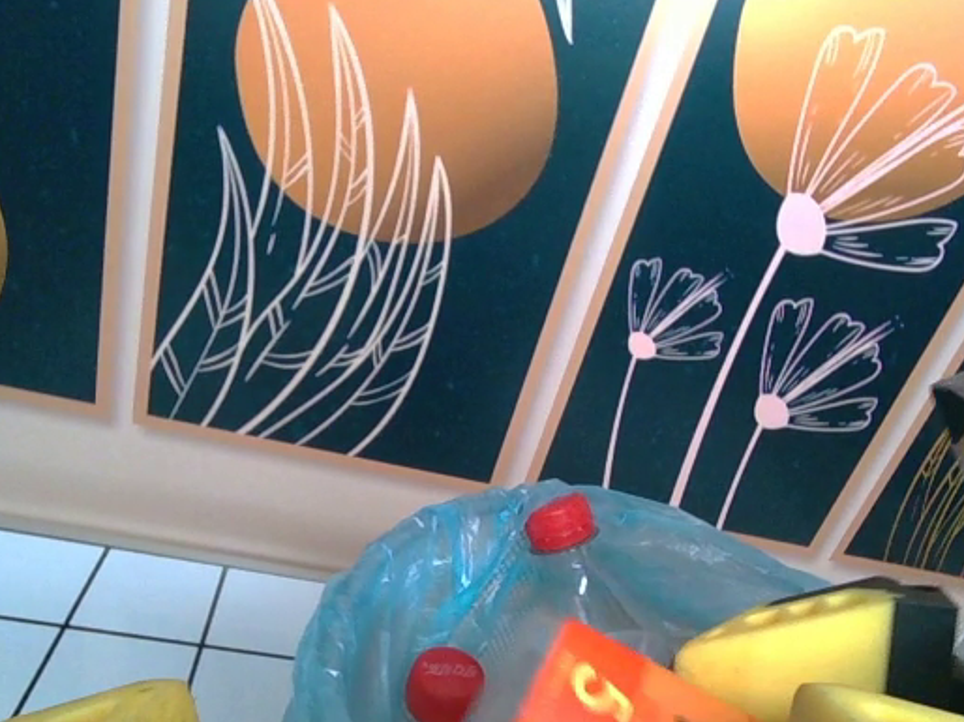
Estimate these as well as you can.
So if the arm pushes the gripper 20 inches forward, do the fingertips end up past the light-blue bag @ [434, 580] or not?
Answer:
yep
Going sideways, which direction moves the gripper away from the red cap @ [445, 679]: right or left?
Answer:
right
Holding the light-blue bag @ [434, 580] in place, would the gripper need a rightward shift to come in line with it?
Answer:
nope
